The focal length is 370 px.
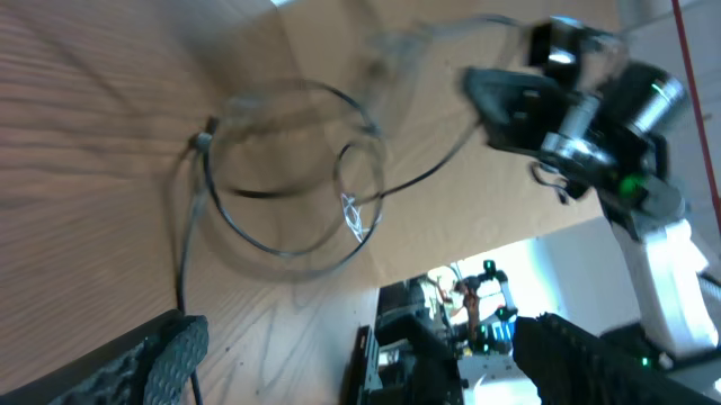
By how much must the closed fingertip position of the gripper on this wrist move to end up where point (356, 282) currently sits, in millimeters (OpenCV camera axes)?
(-15, 145, 723)

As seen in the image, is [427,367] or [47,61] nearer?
[47,61]

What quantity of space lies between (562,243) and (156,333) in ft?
13.22

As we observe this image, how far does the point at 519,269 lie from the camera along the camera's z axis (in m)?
3.66

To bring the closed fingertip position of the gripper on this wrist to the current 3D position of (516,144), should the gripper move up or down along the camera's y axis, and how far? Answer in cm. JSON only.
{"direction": "up", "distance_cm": 8.6}

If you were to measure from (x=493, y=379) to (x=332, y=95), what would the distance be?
768mm

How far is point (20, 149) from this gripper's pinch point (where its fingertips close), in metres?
0.24

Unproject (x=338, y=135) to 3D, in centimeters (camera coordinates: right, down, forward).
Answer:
(-6.8, -18.5, 100.3)

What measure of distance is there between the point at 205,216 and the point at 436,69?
76.2 cm

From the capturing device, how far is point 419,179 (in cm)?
101.4

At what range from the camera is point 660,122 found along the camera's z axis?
0.34m

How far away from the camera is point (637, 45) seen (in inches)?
109.03

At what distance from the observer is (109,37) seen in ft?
1.06

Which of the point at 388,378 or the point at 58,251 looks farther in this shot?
the point at 388,378

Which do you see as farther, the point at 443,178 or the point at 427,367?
the point at 443,178

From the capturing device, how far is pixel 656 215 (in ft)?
1.19

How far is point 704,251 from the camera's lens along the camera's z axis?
105.84 inches

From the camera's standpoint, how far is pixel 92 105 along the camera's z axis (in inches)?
10.97

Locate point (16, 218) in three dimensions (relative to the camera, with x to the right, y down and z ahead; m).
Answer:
(-0.192, 0.009, 0.200)

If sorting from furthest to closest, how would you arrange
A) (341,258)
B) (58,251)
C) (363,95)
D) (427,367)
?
(363,95)
(341,258)
(427,367)
(58,251)

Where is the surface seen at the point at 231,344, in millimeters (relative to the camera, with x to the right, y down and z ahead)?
(-122, 131, 337)

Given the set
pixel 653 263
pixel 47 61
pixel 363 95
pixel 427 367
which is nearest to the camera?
pixel 47 61

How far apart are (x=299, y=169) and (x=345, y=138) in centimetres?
32.5

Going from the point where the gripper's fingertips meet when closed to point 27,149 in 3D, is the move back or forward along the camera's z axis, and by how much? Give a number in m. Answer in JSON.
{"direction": "forward", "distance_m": 0.124}

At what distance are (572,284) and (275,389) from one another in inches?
156.52

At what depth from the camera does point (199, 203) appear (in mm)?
368

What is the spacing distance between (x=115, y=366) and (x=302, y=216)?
0.57 meters
